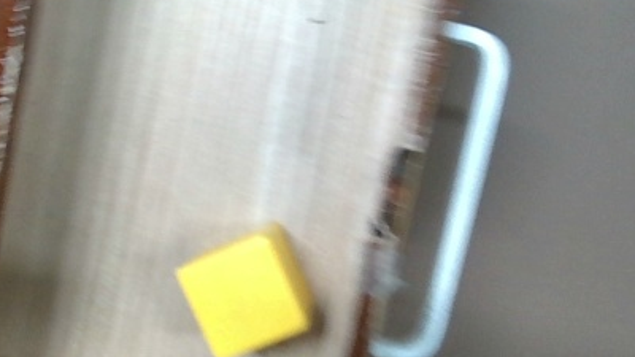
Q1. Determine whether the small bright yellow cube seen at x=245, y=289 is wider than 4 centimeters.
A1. Yes.

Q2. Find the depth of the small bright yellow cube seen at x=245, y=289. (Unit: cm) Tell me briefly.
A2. Roughly 30.7 centimeters from the viewpoint.

